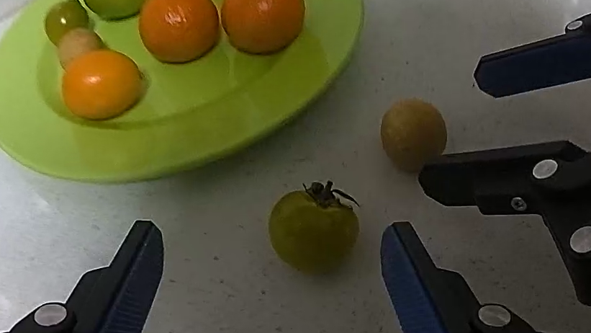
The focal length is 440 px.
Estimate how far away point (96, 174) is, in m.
0.164
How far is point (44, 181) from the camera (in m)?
0.190
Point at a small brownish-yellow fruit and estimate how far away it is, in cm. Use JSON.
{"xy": [414, 133], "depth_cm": 16.0}
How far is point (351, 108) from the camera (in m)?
0.201
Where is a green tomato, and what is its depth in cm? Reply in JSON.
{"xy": [313, 229], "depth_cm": 13.6}
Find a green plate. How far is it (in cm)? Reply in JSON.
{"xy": [205, 121], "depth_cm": 18.7}
